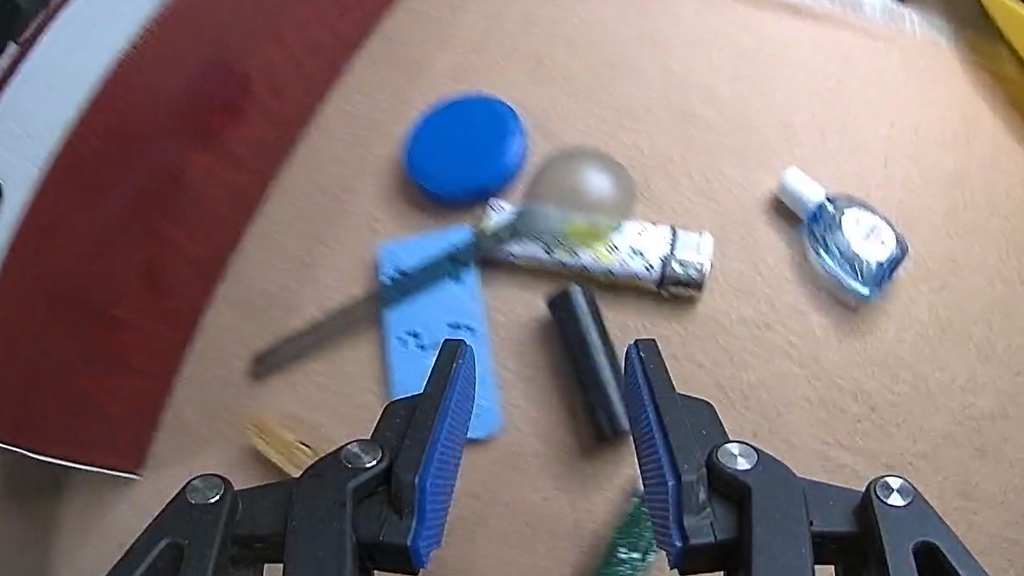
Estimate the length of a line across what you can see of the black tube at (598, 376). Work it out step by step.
Actual size: about 5.2 cm
Endpoints: (565, 287), (622, 438)
Size in the image = sqrt((622 - 565)^2 + (438 - 287)^2) = 161 px
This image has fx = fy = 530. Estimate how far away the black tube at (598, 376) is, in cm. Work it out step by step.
Depth = focal length * actual size / size in the image = 530 * 5.2 / 161 = 17.1 cm
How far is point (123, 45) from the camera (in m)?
0.265
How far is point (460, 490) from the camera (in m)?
0.158
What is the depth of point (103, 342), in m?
0.143
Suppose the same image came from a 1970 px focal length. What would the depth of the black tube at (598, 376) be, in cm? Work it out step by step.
Depth = focal length * actual size / size in the image = 1970 * 5.2 / 161 = 63.6 cm
